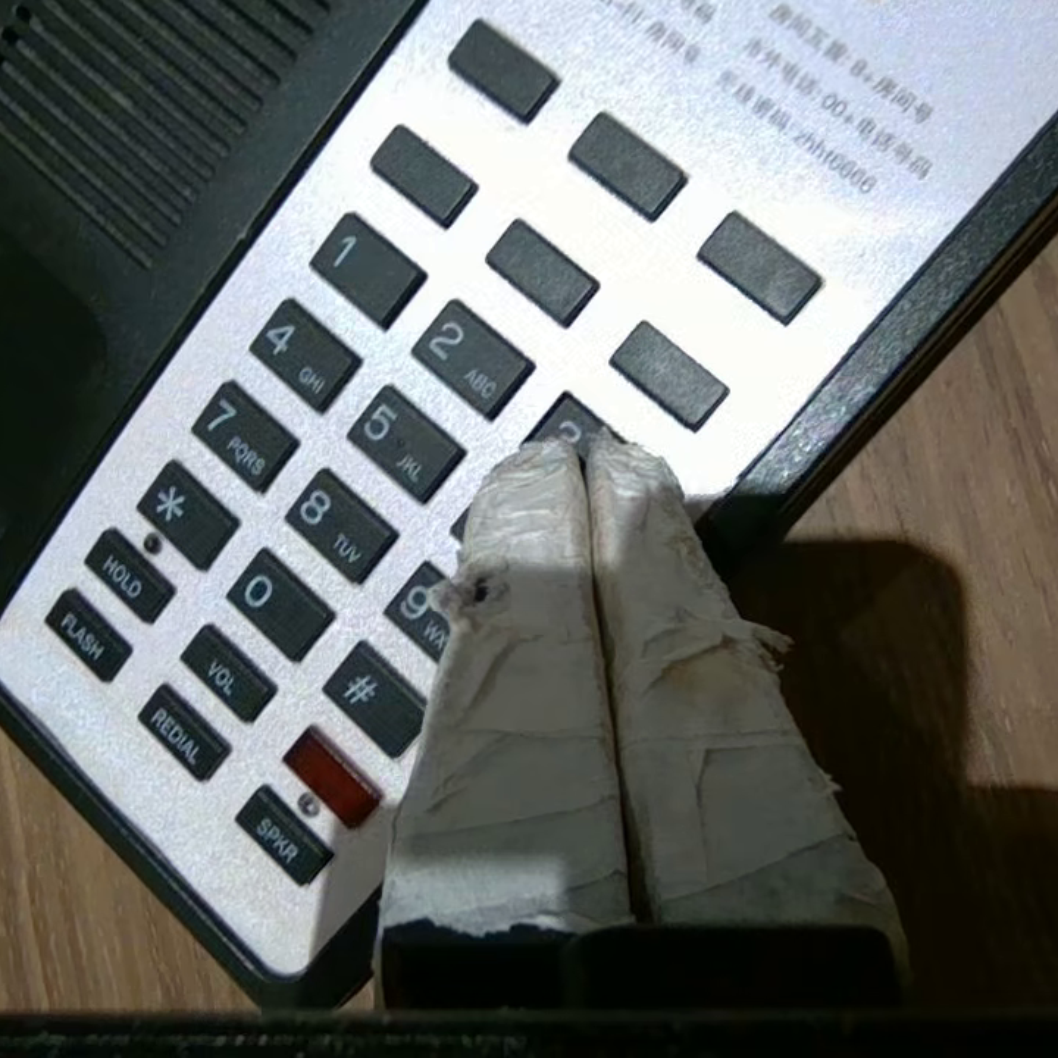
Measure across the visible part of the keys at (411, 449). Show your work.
Real span ≈ 1.5 cm
Edges: (366, 411), (445, 479)
Span in pixels = √((445 - 366)² + (479 - 411)²) = 104 px
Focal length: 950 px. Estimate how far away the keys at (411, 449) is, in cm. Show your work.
Depth = focal length · real span / span in pixels = 950 · 1.5 / 104 = 13.7 cm
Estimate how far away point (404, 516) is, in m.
0.136
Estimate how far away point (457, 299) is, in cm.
13.2
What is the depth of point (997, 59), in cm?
11.4
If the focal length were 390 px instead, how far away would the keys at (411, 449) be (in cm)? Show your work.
Depth = focal length · real span / span in pixels = 390 · 1.5 / 104 = 5.6 cm
